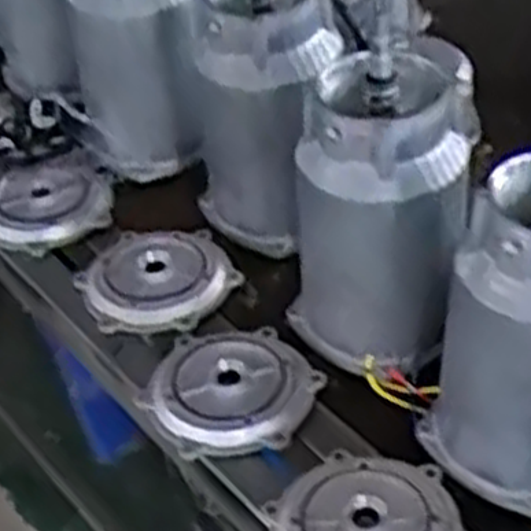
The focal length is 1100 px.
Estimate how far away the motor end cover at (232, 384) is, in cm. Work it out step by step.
Edges: (141, 393), (319, 391)
Real span ≈ 13.6 cm
Span in pixels = √((319 − 141)² + (393 − 391)²) = 178 px
Depth = focal length × real span / span in pixels = 1100 × 13.6 / 178 = 84.0 cm
